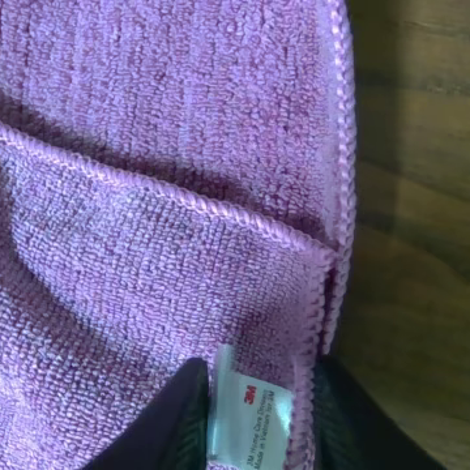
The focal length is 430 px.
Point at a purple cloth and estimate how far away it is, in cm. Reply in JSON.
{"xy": [98, 201], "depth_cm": 10.8}
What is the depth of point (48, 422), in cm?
9.8
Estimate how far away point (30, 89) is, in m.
0.122
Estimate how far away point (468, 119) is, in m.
0.106
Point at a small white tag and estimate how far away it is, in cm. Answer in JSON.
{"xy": [250, 419], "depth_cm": 9.1}
